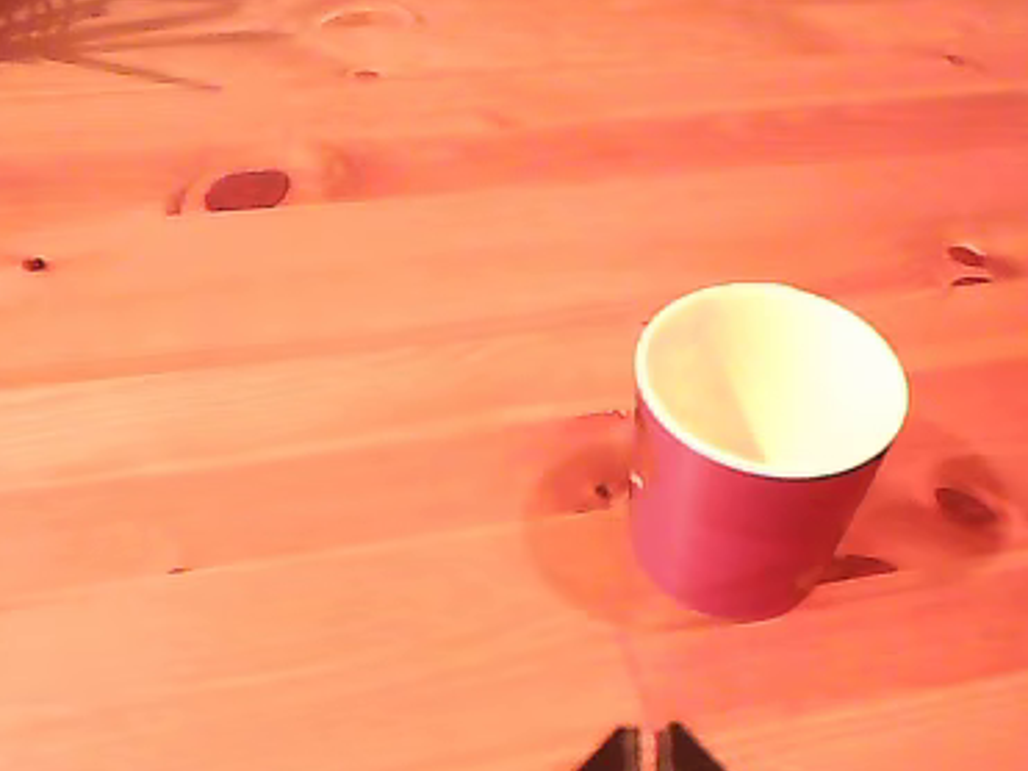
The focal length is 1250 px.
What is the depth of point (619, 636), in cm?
40.9
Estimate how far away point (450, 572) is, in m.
0.419
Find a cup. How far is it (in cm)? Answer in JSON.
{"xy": [768, 392], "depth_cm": 42.8}
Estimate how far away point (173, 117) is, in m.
0.573
